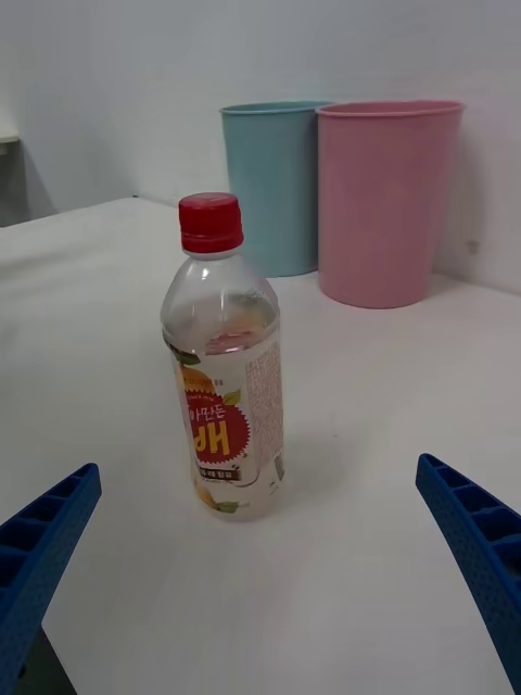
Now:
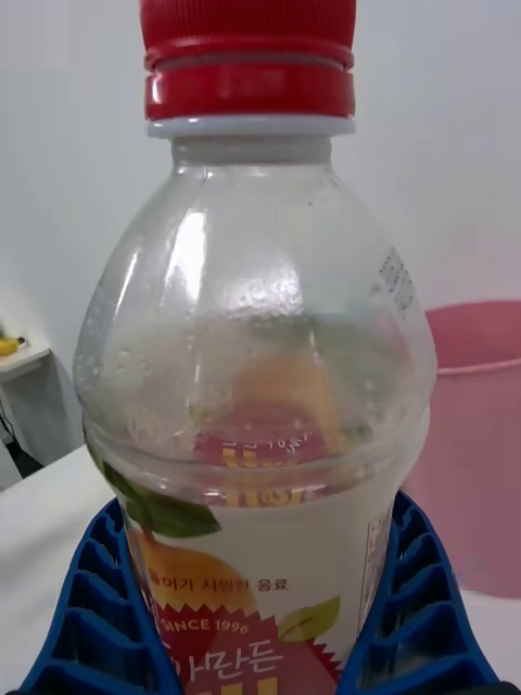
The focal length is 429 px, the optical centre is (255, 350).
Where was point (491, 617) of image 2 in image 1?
[350, 313]
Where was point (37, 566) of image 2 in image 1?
[15, 273]
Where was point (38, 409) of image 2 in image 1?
out of view
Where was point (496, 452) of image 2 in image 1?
[381, 187]
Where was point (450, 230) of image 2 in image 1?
[407, 31]
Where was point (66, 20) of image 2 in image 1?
out of view
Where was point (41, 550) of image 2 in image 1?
[18, 265]
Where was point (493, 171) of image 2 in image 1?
out of view
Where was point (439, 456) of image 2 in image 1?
[344, 190]
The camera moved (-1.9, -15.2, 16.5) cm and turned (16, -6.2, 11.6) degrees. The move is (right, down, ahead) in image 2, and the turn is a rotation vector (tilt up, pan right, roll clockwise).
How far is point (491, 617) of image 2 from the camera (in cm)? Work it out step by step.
In image 1: (350, 313)
Lens distortion: small
Corrected for the turn = (350, 313) rotated by (-16, 6.2, -11.6) degrees = (404, 410)
Disparity in y = 410 − 617 = -207 px
Pixels from centre = 410 − 350 = 60 px
Depth = (focal length × move down − pixels from centre × move ahead) / disparity = (429 × (-15.2) − 60 × 16.5) / (-207) = (-6520.8 − 990) / (-207) = -7510.8 / (-207) = 36.3 cm
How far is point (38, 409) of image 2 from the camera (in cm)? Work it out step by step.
In image 1: out of view, so can't triangulate
Depth ≈ 191.8 cm
